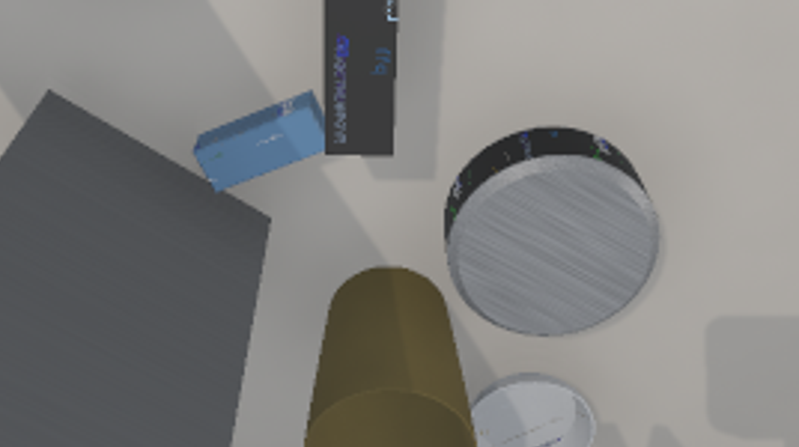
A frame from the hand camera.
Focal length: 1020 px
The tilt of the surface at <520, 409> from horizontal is 0°.
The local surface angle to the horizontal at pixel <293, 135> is 1°.
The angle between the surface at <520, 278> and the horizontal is 0°.
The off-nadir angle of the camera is 30°.
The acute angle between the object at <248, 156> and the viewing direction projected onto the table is 70°.
